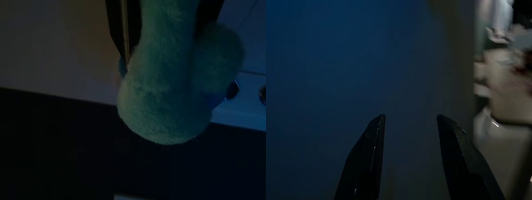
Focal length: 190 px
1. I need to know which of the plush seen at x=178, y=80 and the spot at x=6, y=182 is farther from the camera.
spot at x=6, y=182
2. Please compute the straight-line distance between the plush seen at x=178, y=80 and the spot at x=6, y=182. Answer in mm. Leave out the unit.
330
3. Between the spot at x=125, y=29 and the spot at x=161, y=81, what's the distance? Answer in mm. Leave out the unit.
24
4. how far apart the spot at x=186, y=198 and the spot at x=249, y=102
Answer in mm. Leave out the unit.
149
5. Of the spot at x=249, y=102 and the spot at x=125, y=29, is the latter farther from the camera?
no
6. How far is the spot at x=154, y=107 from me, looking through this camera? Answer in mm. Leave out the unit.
67
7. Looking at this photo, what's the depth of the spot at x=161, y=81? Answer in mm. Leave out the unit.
63
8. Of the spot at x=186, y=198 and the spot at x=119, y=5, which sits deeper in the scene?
spot at x=186, y=198
